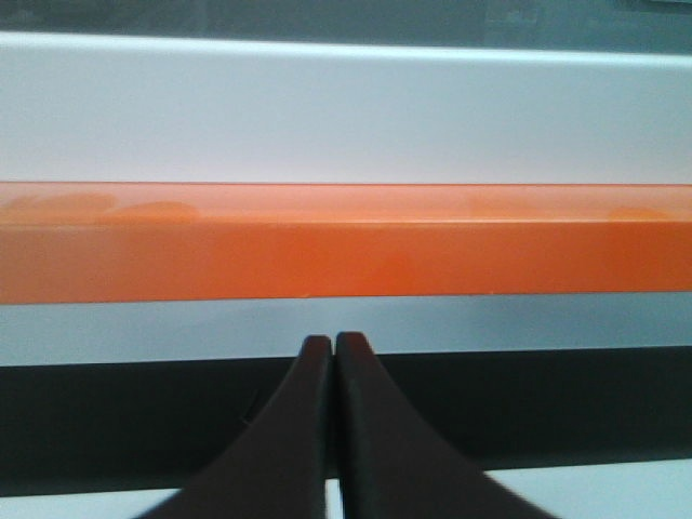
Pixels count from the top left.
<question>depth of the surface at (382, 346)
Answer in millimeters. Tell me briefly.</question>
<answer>It's 182 mm away.</answer>
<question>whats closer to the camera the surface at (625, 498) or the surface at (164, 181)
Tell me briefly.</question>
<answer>The surface at (164, 181) sits closer.</answer>
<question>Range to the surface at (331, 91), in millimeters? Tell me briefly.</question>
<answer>Roughly 139 mm from the viewpoint.</answer>
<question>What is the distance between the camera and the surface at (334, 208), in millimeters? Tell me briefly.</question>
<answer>Somewhere near 143 mm.</answer>
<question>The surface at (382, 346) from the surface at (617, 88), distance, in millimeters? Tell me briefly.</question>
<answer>Around 105 mm.</answer>
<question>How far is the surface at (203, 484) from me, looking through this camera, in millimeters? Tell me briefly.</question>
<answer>I'd estimate 64 mm.</answer>
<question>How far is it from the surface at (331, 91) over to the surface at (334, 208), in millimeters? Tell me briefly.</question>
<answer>Just about 30 mm.</answer>
